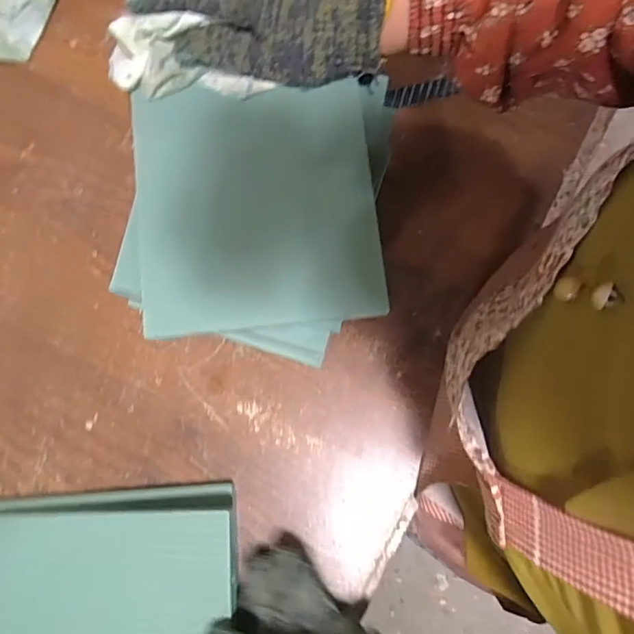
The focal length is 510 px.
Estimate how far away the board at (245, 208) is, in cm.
30.8
